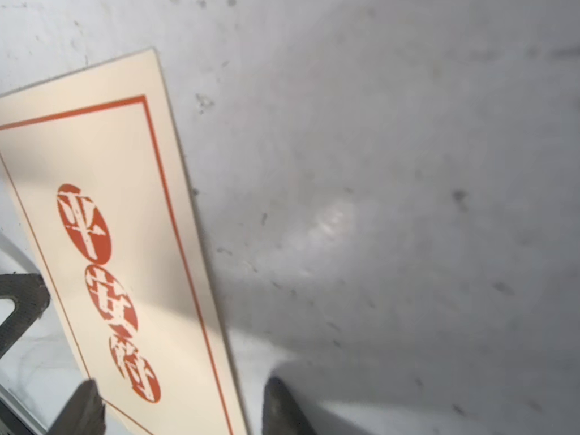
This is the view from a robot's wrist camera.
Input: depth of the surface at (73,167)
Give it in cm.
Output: 10.0cm
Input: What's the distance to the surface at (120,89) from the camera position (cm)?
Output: 7.8cm
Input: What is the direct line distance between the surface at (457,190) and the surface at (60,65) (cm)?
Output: 8.8cm
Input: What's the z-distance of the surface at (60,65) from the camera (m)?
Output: 0.083m
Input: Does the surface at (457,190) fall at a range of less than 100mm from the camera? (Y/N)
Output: Y
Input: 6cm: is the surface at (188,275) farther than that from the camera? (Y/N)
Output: Y
